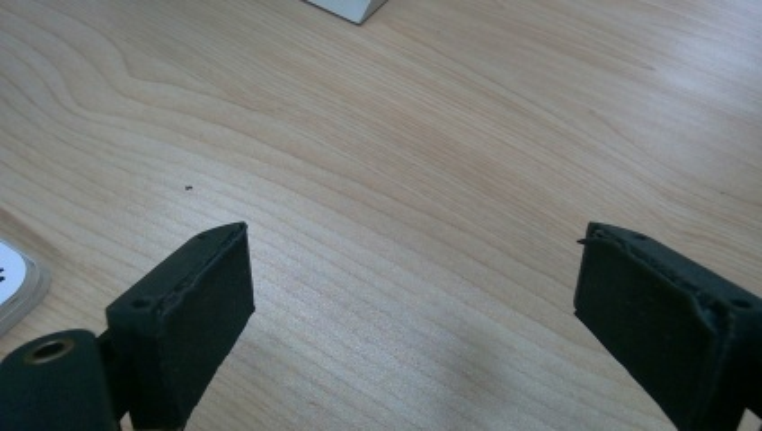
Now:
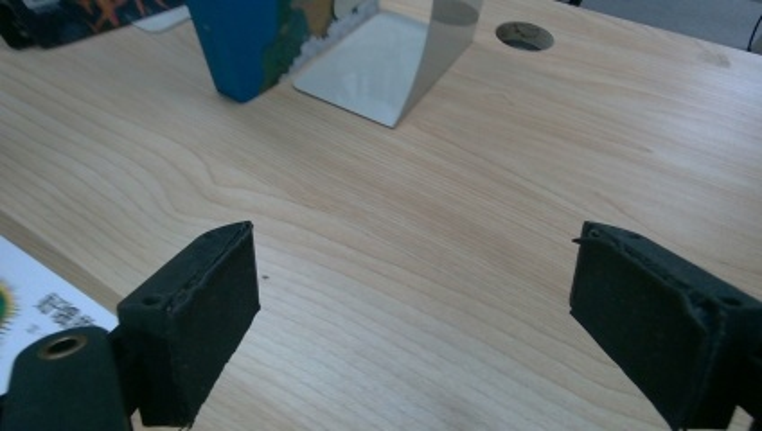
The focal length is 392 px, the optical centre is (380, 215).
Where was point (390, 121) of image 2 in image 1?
[357, 16]
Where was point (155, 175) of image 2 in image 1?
[53, 61]
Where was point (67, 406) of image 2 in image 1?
on the gripper
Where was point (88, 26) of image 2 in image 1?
out of view
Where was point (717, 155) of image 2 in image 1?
[726, 78]
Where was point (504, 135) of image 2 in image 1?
[489, 41]
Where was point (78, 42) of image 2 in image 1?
out of view
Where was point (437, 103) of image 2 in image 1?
[414, 0]
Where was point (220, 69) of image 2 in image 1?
out of view
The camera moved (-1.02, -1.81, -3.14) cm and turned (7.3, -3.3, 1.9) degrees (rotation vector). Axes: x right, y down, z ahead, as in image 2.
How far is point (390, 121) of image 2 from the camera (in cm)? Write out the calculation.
In image 1: (357, 16)
Lens distortion: small
With the camera's turn undone = (357, 16) rotated by (-7.3, 3.3, -1.9) degrees = (375, 76)
Shift in y = 76 - 121 = -45 px
Pixels from centre = 76 - 215 = -139 px
Depth = (focal length * move down - pixels from centre * move ahead) / shift = (392 * (-1.81) - (-139) * (-3.14)) / (-45) = (-709.52 - 436.46) / (-45) = -1145.98 / (-45) = 25.5 cm
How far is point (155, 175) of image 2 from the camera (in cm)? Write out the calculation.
In image 1: (53, 61)
Lens distortion: small
With the camera's turn undone = (53, 61) rotated by (-7.3, 3.3, -1.9) degrees = (97, 131)
Shift in x = 97 - 155 = -58 px
Pixels from centre = 97 - 380 = -283 px
Depth = (focal length * move right - pixels from centre * move ahead) / shift = (392 * (-1.02) - (-283) * (-3.14)) / (-58) = (-399.84 - 888.62) / (-58) = -1288.46 / (-58) = 22.2 cm
